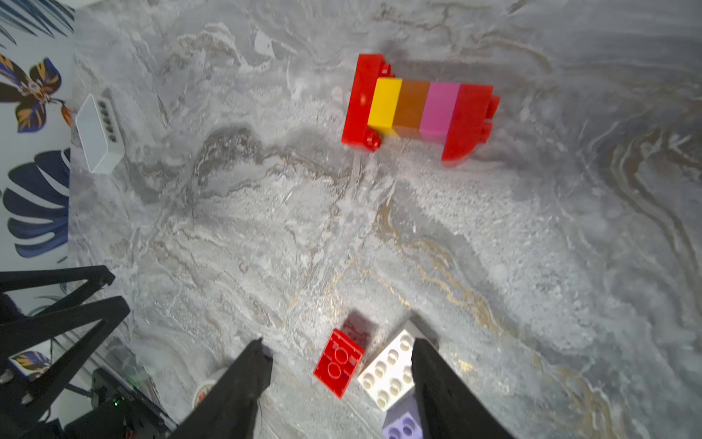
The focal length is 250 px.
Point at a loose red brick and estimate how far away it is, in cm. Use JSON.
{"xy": [338, 363], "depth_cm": 21.8}
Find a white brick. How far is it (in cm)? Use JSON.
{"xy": [387, 371], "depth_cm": 20.1}
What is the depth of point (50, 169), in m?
0.48
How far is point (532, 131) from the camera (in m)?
0.17
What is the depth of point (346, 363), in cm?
21.6
